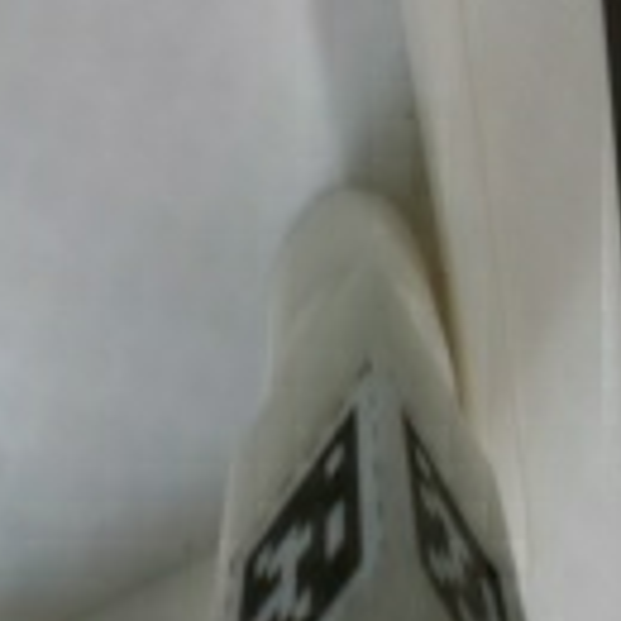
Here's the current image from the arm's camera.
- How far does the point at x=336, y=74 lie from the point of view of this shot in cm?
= 14.2
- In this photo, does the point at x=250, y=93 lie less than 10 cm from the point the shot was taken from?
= no
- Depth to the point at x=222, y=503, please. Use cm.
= 16.1
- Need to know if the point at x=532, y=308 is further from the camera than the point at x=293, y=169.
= no
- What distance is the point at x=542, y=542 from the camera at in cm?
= 13.6
